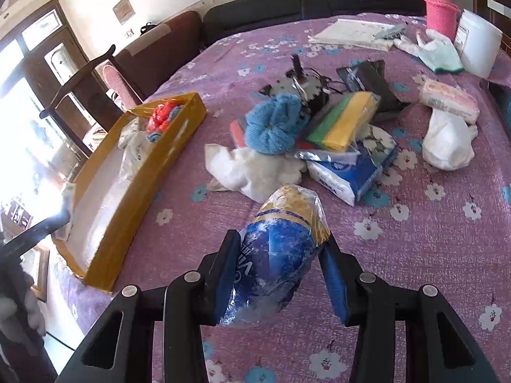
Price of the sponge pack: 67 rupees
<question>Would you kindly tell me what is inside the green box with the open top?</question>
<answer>The open-topped box is actually yellow-brown rather than green, and it holds something red and some pale, crumpled material.</answer>
<question>Set the gripper width for the blue knitted cloth at (274, 125): how wide is it?</question>
<answer>4.6 centimeters</answer>
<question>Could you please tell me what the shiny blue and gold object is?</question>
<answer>It is a shiny plastic packet, mostly blue with some gold at the top.</answer>
<question>From this vantage point, how far off is the purple flowered tablecloth at (440, 253)?</question>
<answer>12.6 centimeters</answer>
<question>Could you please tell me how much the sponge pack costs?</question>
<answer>The sponge pack costs 67 rupees.</answer>
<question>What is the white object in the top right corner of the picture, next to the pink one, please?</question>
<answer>It is a white plastic tub or container.</answer>
